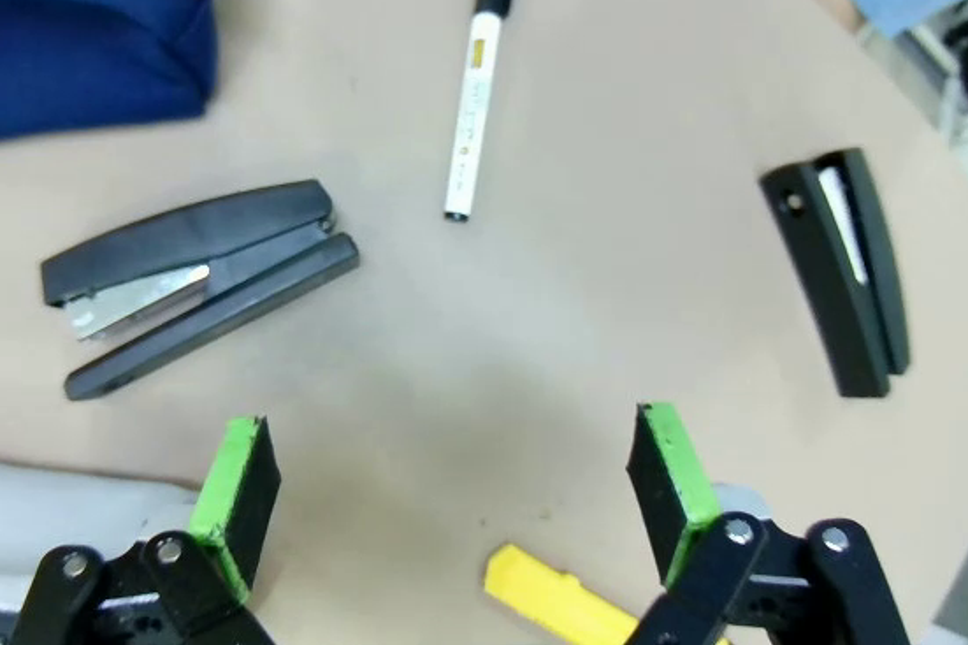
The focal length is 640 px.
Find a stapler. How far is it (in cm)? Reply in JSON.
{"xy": [197, 283], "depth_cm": 22.5}
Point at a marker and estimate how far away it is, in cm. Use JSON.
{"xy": [475, 76], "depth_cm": 25.6}
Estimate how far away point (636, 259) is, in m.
0.264
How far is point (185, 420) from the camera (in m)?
0.239
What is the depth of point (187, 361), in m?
0.240
